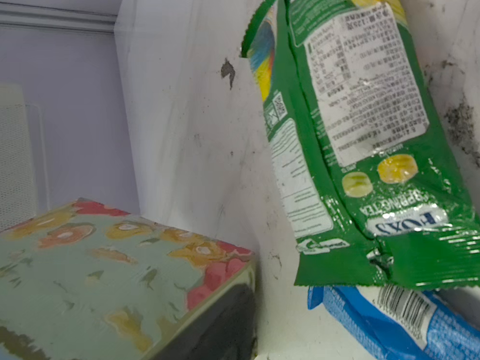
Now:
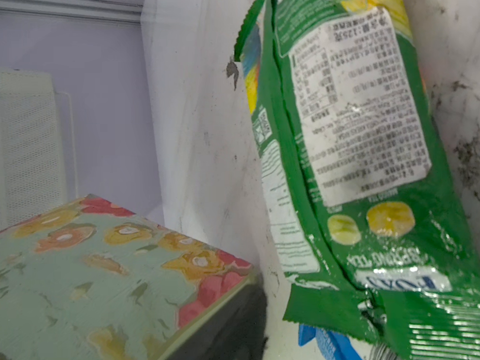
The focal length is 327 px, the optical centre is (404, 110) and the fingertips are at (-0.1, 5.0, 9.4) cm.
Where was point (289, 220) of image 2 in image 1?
[304, 186]
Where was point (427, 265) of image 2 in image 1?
[428, 202]
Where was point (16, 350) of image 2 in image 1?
[38, 331]
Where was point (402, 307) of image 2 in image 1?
[406, 246]
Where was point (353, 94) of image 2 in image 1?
[364, 71]
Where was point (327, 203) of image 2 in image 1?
[342, 164]
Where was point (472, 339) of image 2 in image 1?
[466, 259]
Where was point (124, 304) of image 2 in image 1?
[136, 288]
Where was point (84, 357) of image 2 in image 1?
[103, 335]
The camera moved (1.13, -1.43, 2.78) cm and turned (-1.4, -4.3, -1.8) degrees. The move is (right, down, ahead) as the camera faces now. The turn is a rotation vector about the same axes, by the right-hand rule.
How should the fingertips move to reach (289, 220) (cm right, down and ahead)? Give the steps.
Same point in image 1: (304, 186)
Lens distortion: small
With the camera's turn undone = (304, 186) rotated by (1.4, 4.3, 1.8) degrees = (329, 173)
Parallax in y = 173 - 220 = -47 px
Pixels from centre = 173 - 110 = 63 px
Depth = (focal length · move down - pixels from centre · move ahead) / parallax = (327 · (-1.43) - 63 · 2.78) / (-47) = (-467.61 - 175.14) / (-47) = -642.75 / (-47) = 13.7 cm
Right of the camera ≈ -4.8 cm
Down from the camera ≈ 4.3 cm
Offset = (right, down, depth) - fingertips = (-4.8, 4.3, 13.7) - (-0.1, 5.0, 9.4) = (-4.7, -0.7, 4.3) cm
Is that point where the fingertips would close? no
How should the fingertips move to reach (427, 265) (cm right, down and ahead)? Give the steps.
Same point in image 1: (428, 202)
Lens distortion: small
With the camera's turn undone = (428, 202) rotated by (1.4, 4.3, 1.8) degrees = (450, 195)
Parallax in y = 195 - 265 = -70 px
Pixels from centre = 195 - 110 = 85 px
Depth = (focal length · move down - pixels from centre · move ahead) / parallax = (327 · (-1.43) - 85 · 2.78) / (-70) = (-467.61 - 236.3) / (-70) = -703.91 / (-70) = 10.1 cm
Right of the camera ≈ 0.7 cm
Down from the camera ≈ 4.5 cm
Offset = (right, down, depth) - fingertips = (0.7, 4.5, 10.1) - (-0.1, 5.0, 9.4) = (0.8, -0.5, 0.7) cm
Is that point where the fingertips would close? maybe
